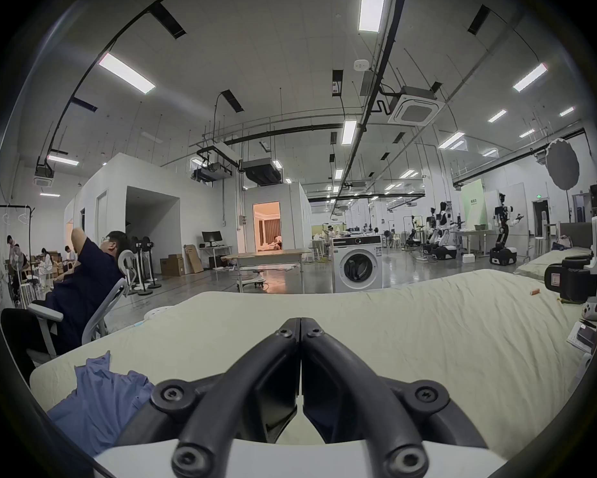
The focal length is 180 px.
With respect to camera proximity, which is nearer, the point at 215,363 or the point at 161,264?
the point at 215,363

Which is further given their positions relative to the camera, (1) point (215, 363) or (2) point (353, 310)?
(2) point (353, 310)

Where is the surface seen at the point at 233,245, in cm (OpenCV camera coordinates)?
(-240.5, 25.5, 651.1)

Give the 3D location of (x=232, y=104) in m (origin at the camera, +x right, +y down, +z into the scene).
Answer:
(-2.126, -4.313, 4.590)

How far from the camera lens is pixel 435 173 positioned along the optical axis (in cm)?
550.0

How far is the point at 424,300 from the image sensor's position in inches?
25.03

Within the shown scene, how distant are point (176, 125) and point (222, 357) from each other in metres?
7.54

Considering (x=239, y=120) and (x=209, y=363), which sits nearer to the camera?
(x=209, y=363)

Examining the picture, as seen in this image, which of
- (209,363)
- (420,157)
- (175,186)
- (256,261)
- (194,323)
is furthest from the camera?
(420,157)

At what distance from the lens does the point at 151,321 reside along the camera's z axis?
541 millimetres

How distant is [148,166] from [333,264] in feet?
16.36

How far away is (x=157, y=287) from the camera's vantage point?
3137 millimetres

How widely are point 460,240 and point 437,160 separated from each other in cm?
322.5

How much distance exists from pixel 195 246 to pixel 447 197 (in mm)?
9225

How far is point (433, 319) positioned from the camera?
0.47 m

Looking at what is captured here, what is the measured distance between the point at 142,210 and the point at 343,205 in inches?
329.35

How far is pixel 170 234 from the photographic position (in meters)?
4.68

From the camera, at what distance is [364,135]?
22.483ft

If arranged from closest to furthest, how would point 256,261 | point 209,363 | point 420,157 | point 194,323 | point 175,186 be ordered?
point 209,363, point 194,323, point 256,261, point 175,186, point 420,157

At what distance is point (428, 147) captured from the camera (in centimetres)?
551.9

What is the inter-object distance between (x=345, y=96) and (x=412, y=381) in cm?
659.6

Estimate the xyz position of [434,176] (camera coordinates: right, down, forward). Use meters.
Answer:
(5.280, -2.415, 5.519)

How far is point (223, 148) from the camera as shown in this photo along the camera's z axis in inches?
164.94
